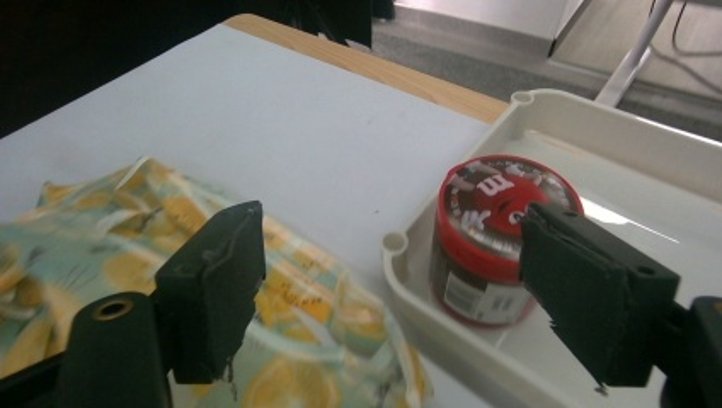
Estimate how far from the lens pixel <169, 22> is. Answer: 112.4 centimetres
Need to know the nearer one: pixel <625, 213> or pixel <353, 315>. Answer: pixel <353, 315>
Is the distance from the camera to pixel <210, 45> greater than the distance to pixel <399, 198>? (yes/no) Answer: yes
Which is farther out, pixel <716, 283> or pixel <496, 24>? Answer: pixel <496, 24>
